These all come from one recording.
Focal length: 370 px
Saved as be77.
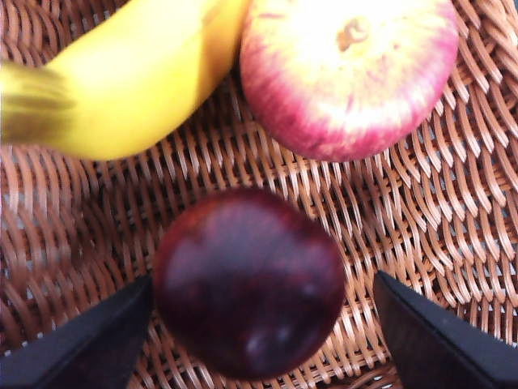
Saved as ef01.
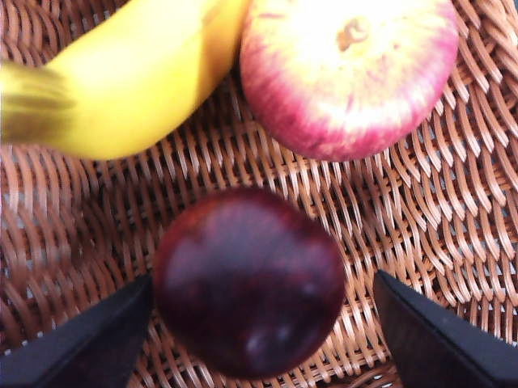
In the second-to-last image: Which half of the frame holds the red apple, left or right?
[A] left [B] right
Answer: B
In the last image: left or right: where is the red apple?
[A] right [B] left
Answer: A
